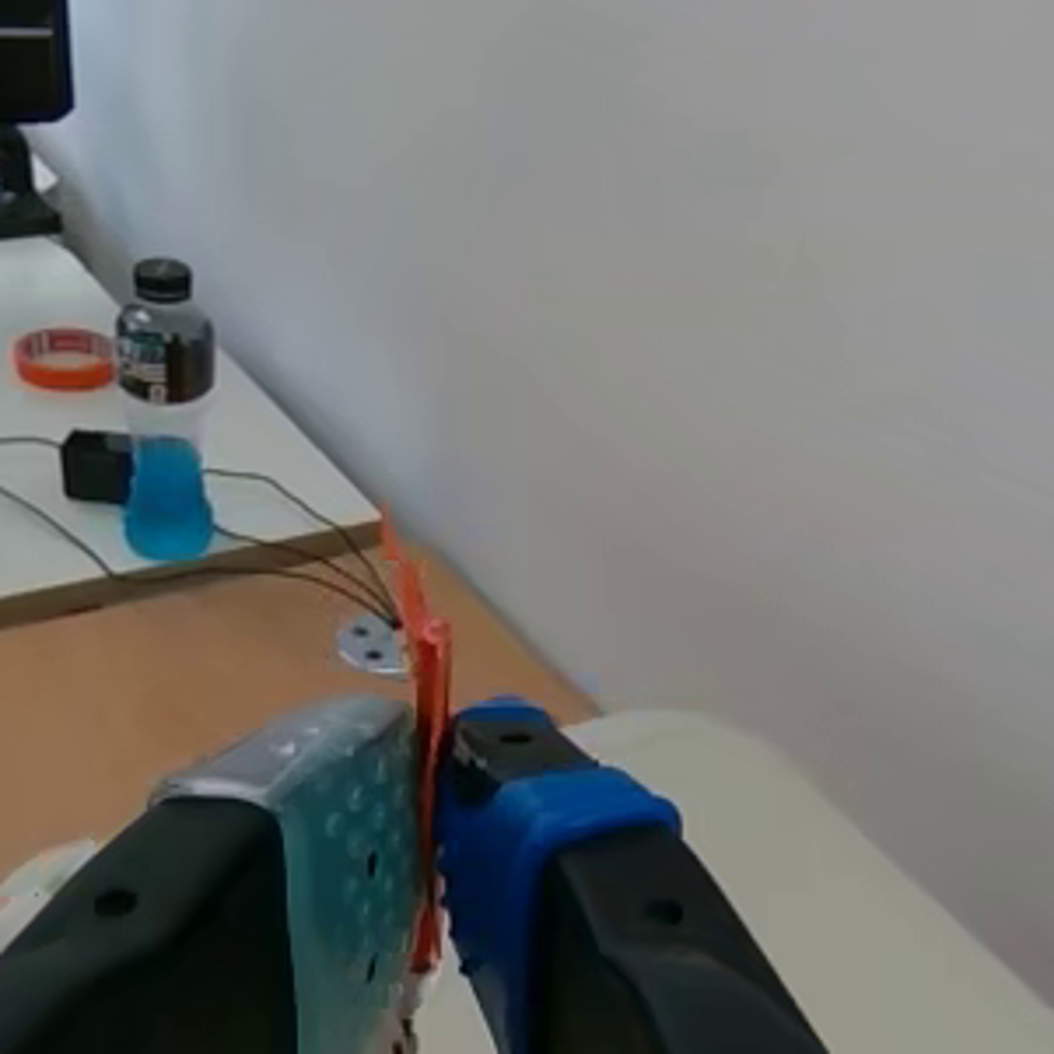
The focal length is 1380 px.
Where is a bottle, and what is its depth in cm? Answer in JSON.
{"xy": [166, 341], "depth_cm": 94.1}
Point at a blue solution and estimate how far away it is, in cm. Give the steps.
Location: (166, 516)
Opposite edges: (168, 439), (168, 558)
Size in the image = 558 - 439 = 119 px
Physical size ≈ 9.1 cm
Depth = focal length * physical size / size in the image = 1380 * 9.1 / 119 = 105.5 cm
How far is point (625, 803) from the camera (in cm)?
10.5
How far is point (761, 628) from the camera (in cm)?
83.6
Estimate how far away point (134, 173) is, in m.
1.452
